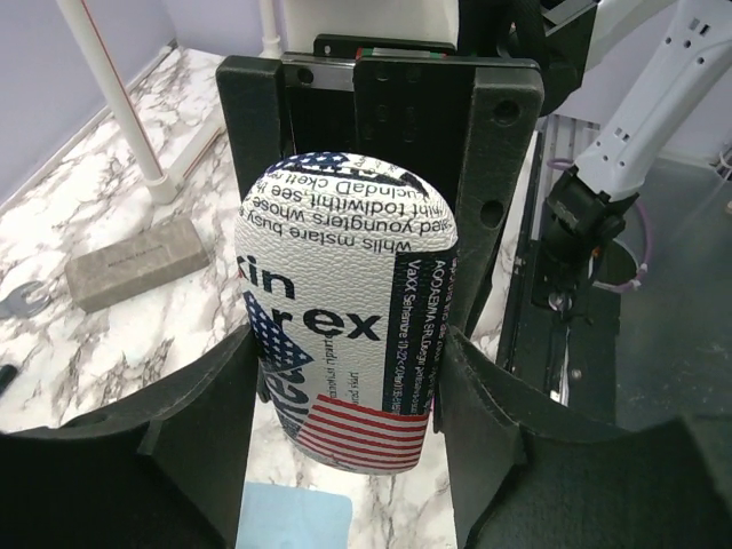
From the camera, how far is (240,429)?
11.4 cm

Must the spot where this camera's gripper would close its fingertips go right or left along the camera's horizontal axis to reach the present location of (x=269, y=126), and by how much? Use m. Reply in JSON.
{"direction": "left", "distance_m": 0.027}

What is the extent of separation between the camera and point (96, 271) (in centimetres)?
54.5

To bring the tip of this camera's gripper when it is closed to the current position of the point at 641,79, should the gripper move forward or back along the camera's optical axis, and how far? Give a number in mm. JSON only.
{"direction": "forward", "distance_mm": 268}

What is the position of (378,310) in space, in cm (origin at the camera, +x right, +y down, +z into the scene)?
(0.2, 0.8, 12.2)

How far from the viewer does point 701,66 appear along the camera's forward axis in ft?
1.225

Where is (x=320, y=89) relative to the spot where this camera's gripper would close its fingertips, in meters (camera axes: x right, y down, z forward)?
(-0.011, -0.088, 0.013)

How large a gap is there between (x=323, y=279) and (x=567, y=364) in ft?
1.648

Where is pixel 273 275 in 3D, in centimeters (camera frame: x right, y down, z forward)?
(-2.5, -0.1, 11.9)

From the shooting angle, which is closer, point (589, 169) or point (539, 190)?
point (589, 169)

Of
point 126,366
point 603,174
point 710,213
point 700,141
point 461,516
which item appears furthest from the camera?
point 700,141

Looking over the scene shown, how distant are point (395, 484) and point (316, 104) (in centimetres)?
40.7

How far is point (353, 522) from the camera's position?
0.440 metres

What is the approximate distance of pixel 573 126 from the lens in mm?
783

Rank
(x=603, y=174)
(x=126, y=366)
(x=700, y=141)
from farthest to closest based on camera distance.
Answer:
(x=700, y=141) → (x=126, y=366) → (x=603, y=174)

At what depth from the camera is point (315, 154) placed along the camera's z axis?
113mm

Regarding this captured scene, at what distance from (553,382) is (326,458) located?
43.3 cm

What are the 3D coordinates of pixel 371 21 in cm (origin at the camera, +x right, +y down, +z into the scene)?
(0.0, -8.9, 15.3)

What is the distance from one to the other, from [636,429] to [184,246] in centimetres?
58.1

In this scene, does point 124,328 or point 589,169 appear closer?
point 589,169

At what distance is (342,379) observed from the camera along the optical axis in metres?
0.140

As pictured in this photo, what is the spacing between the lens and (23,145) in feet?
2.150

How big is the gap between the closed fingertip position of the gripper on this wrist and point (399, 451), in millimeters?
47

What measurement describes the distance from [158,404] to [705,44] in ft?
1.561

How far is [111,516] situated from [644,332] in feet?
2.097

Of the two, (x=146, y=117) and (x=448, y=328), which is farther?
(x=146, y=117)

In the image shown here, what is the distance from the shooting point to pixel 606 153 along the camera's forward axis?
47.2 centimetres
